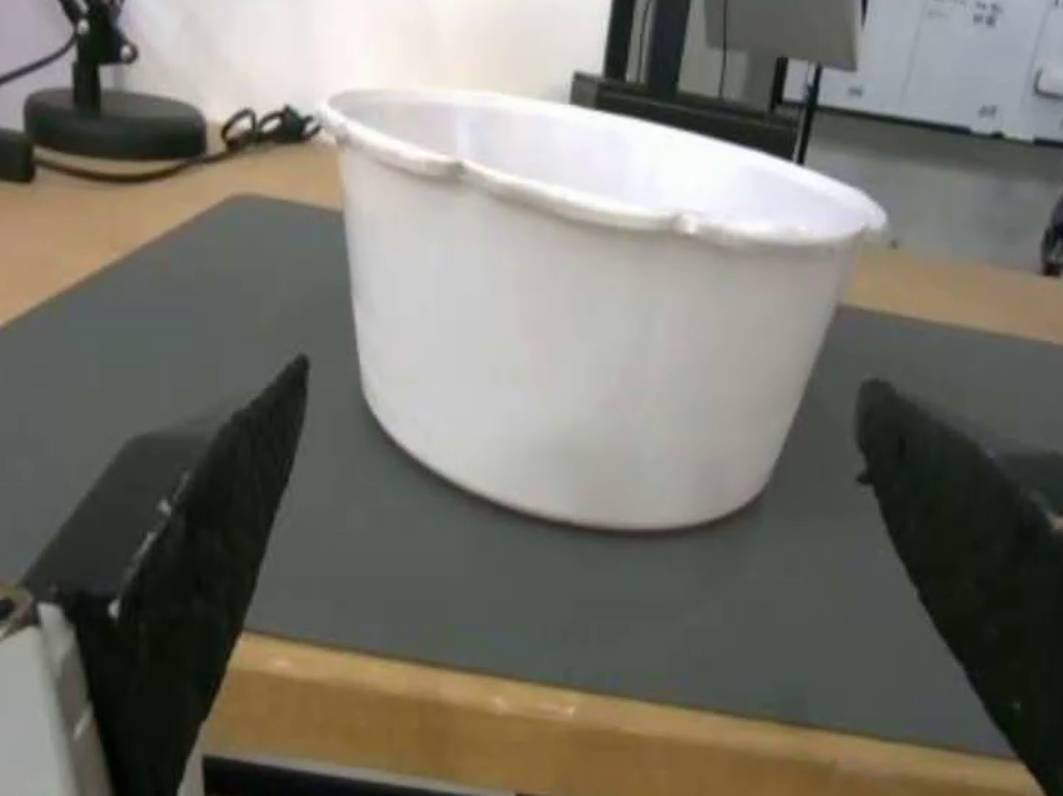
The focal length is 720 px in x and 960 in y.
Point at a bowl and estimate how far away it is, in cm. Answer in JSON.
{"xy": [599, 310], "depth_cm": 22.9}
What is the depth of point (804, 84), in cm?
262.0
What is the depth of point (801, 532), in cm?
29.3
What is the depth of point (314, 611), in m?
0.221
